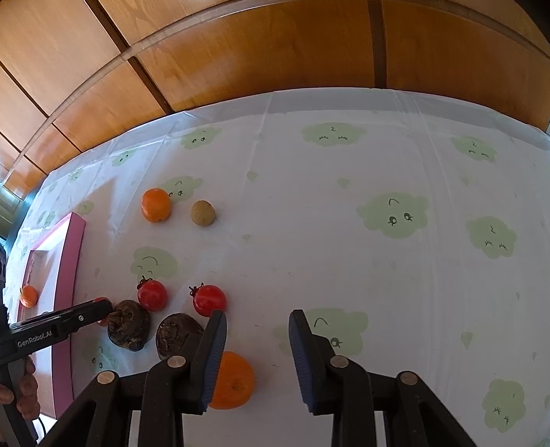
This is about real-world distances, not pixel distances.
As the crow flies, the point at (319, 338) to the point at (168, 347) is twelve centimetres.
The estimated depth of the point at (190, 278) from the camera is twenty centimetres.
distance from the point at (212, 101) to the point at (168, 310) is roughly thirty-six centimetres
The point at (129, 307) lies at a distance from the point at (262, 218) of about fifteen centimetres.
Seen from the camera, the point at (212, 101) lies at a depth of thirty-eight centimetres.
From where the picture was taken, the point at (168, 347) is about fifteen centimetres away.
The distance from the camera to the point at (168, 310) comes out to nineteen centimetres.
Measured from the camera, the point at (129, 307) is eighteen centimetres away.
